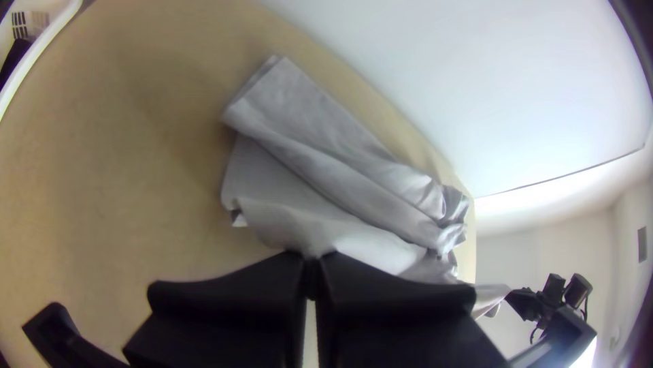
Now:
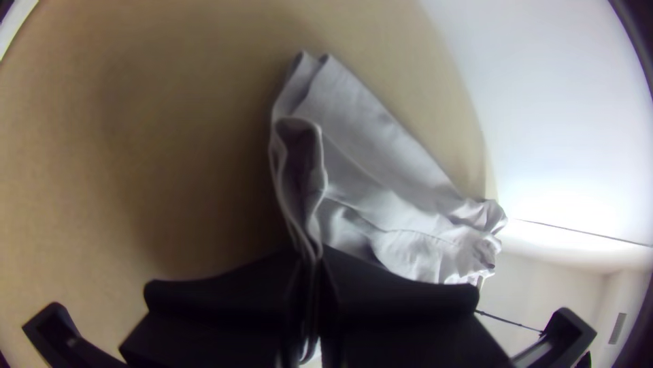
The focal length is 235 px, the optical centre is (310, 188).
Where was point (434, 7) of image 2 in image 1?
[314, 19]
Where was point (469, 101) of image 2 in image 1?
[366, 85]
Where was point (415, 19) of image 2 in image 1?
[278, 32]
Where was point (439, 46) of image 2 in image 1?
[312, 46]
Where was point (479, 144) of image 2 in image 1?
[395, 121]
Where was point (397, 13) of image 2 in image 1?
[254, 34]
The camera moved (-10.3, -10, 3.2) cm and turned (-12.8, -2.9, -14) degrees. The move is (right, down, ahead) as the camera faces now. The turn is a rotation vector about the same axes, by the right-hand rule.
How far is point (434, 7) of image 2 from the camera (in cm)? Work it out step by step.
In image 1: (314, 19)
Lens distortion: too large to triangulate
Estimated depth: about 28.7 cm
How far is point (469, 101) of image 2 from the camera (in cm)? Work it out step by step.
In image 1: (366, 85)
Lens distortion: too large to triangulate
Estimated depth: about 34.1 cm
